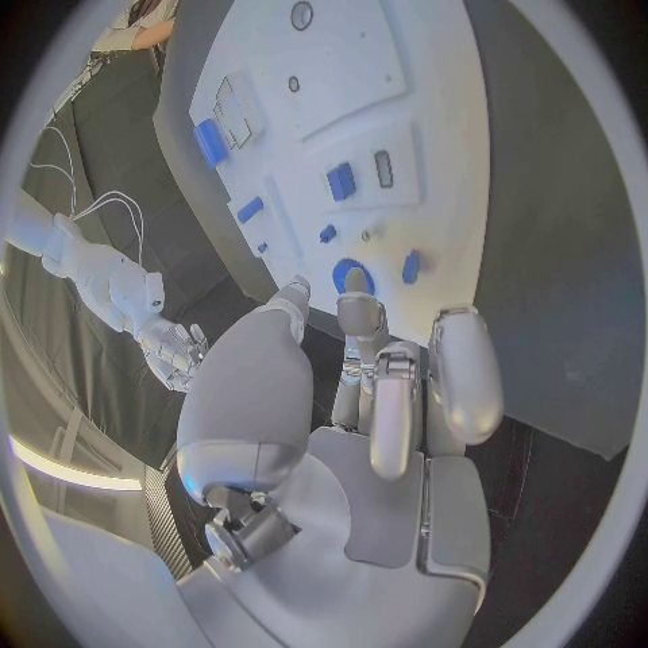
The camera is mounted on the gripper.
**Question:** Please tell me whether pixel (208, 293) or pixel (234, 293) is farther from the camera.
(A) pixel (234, 293)
(B) pixel (208, 293)
**Answer:** A

**Question:** Judging by depth only, is pixel (384, 203) nearer to the viewer than pixel (316, 307)?
(A) Yes
(B) No
**Answer:** A

**Question:** From the viewpoint of this shot, is pixel (304, 269) under 200 millimetres away?
(A) Yes
(B) No
**Answer:** B

**Question:** Does the gap between the lens and pixel (374, 142) exceed 70 millimetres?
(A) Yes
(B) No
**Answer:** A

**Question:** What's the z-distance of pixel (213, 326) from the camera?
(A) 565 millimetres
(B) 1093 millimetres
**Answer:** B

**Question:** How far is pixel (316, 307) away from pixel (304, 269)?
(A) 747 millimetres
(B) 170 millimetres
(C) 81 millimetres
(D) 356 millimetres
**Answer:** C

